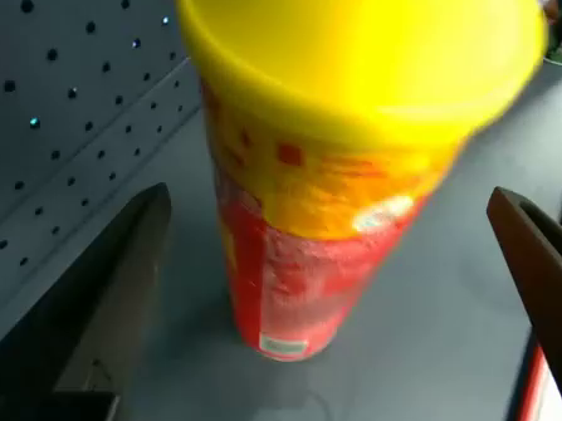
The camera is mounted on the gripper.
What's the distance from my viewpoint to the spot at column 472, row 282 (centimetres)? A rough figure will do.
The camera is 27 cm from the spot at column 472, row 282.
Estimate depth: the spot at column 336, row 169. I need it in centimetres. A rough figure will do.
8 cm from the camera.
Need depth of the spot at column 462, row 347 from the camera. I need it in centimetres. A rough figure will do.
24 cm.
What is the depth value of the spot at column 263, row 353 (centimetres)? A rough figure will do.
About 23 cm from the camera.
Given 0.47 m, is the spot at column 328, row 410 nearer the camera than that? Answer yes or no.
yes
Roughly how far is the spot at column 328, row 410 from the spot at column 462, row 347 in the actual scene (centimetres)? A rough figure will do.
It comes to 9 cm.
